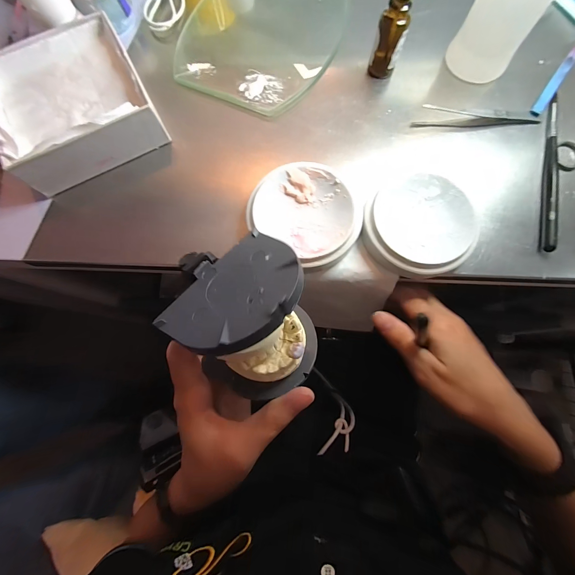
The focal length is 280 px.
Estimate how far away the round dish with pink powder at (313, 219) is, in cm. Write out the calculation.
Edge pixels: (261, 179), (354, 243)
True span across the view ≈ 9.5 cm
Apparent span = √((354 - 261)² + (243 - 179)²) = 113 px
Depth = focal length · true span / apparent span = 280 · 9.5 / 113 = 23.5 cm
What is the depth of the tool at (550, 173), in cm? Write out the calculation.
Edge pixels: (553, 97), (548, 252)
True span across the view ≈ 13.9 cm
Apparent span = √((553 - 548)² + (252 - 97)²) = 155 px
Depth = focal length · true span / apparent span = 280 · 13.9 / 155 = 25.1 cm
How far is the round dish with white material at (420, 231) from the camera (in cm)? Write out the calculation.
Edge pixels: (363, 224), (479, 224)
True span across the view ≈ 9.6 cm
Apparent span = 479 - 363 = 116 px
Depth = focal length · true span / apparent span = 280 · 9.6 / 116 = 23.2 cm
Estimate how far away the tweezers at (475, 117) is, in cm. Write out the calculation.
Edge pixels: (412, 121), (540, 120)
True span across the view ≈ 12.2 cm
Apparent span = √((540 - 412)² + (121 - 120)²) = 128 px
Depth = focal length · true span / apparent span = 280 · 12.2 / 128 = 26.7 cm
